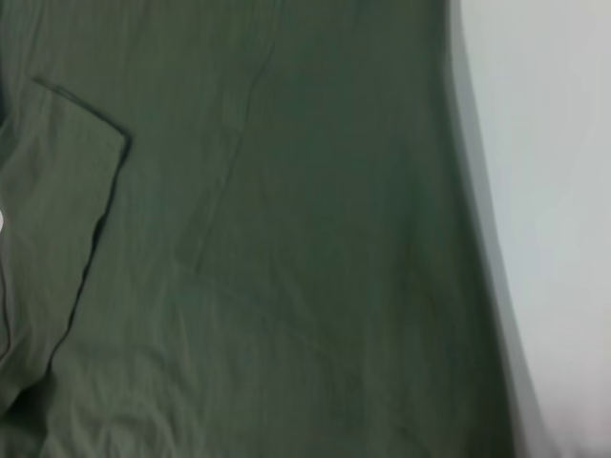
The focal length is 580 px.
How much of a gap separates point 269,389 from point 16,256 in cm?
30.9

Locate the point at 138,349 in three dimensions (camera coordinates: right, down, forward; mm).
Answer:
(-107, 73, 360)

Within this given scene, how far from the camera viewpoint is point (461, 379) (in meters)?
0.228

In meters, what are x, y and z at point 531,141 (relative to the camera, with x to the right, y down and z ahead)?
(0.079, -0.032, 0.209)

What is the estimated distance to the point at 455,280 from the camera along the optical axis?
23.0 cm

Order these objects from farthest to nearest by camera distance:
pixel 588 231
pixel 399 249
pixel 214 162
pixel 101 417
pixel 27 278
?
pixel 27 278 → pixel 101 417 → pixel 214 162 → pixel 399 249 → pixel 588 231

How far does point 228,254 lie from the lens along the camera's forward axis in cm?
31.1

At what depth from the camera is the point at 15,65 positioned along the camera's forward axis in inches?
21.19

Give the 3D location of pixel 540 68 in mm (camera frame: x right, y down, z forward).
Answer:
(82, -58, 208)

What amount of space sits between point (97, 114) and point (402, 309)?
288 millimetres

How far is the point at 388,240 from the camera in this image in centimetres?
24.6

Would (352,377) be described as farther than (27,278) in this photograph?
No

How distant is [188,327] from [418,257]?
15.2 centimetres

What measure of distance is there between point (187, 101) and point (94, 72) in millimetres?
127

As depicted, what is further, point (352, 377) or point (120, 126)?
point (120, 126)

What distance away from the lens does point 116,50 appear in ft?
1.350

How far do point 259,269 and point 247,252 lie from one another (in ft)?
0.042

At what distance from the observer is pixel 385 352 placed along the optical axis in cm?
24.4

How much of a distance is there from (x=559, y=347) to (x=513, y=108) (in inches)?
3.43

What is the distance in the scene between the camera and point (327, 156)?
0.270 metres

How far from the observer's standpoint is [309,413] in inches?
10.42

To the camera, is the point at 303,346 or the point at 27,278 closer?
the point at 303,346

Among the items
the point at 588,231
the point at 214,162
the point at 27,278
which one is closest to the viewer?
the point at 588,231
